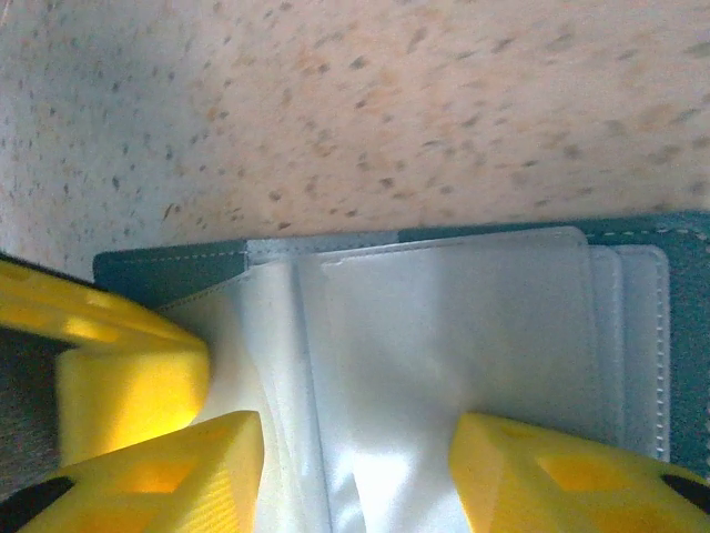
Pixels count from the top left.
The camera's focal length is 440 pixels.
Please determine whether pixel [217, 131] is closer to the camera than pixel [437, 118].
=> no
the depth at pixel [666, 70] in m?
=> 0.070 m
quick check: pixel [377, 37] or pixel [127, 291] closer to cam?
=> pixel [377, 37]
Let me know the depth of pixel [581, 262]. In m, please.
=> 0.079 m
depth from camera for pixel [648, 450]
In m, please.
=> 0.079 m
